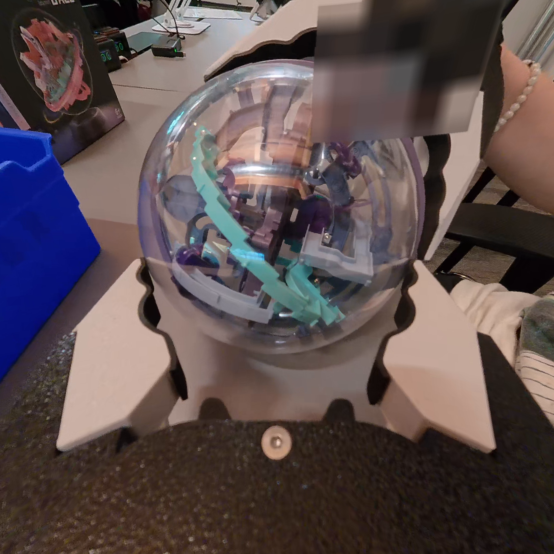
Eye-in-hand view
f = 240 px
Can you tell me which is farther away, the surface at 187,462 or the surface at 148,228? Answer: the surface at 148,228
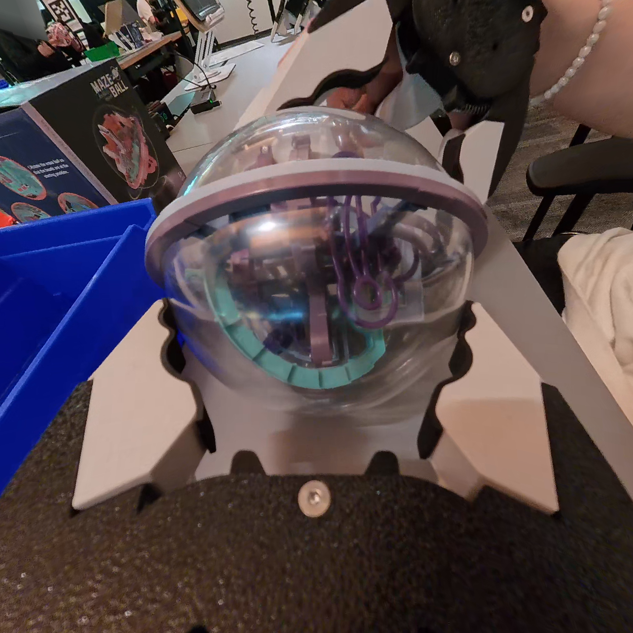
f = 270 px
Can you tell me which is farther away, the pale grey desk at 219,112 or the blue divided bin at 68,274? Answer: the pale grey desk
